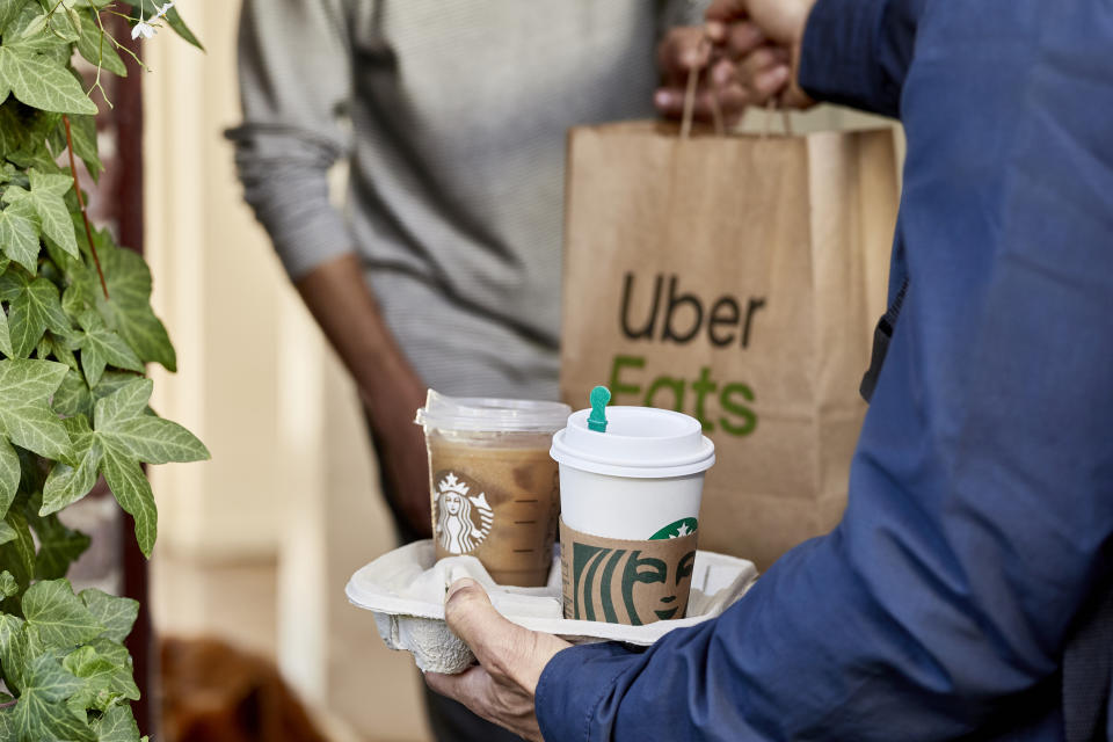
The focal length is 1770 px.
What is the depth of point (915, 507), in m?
0.85
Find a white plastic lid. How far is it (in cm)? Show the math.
Pixel: (635, 444)
Opposite edges: (553, 442), (714, 445)
Size in pixels = √((714 − 553)² + (445 − 442)²) = 161 px
Real size ≈ 9.0 cm
Distance = focal length × real size / size in pixels = 1770 × 9.0 / 161 = 98.9 cm
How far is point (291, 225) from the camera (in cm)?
157.9
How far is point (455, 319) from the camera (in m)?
1.65
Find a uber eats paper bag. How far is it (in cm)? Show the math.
Pixel: (735, 306)
Opposite edges: (673, 129), (798, 543)
Size in pixels = √((798 − 673)² + (543 − 129)²) = 432 px
Real size ≈ 30.8 cm
Distance = focal length × real size / size in pixels = 1770 × 30.8 / 432 = 126.2 cm
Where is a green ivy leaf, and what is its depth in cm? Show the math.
Pixel: (121, 455)
Opposite edges: (51, 513), (155, 415)
Size in pixels = √((155 − 51)² + (513 − 415)²) = 143 px
Real size ≈ 8.0 cm
Distance = focal length × real size / size in pixels = 1770 × 8.0 / 143 = 99.0 cm
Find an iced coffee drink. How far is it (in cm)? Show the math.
Pixel: (494, 484)
Opposite edges: (475, 400), (517, 583)
Size in pixels = √((517 − 475)² + (583 − 400)²) = 188 px
Real size ≈ 11.3 cm
Distance = focal length × real size / size in pixels = 1770 × 11.3 / 188 = 106.4 cm
